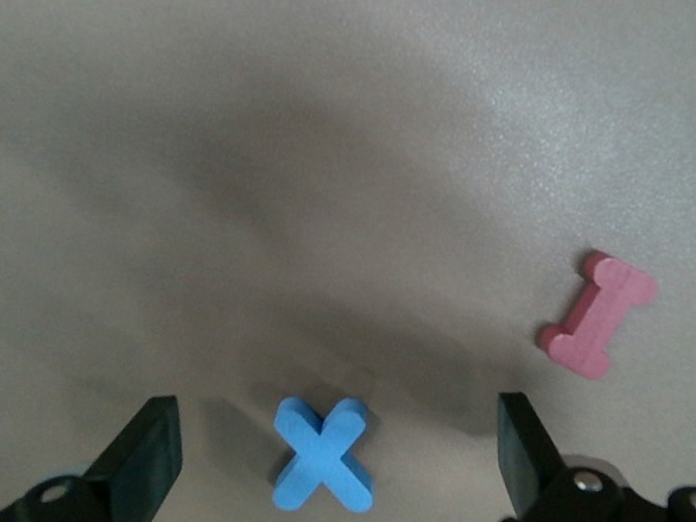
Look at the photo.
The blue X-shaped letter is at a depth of 5.9 inches.
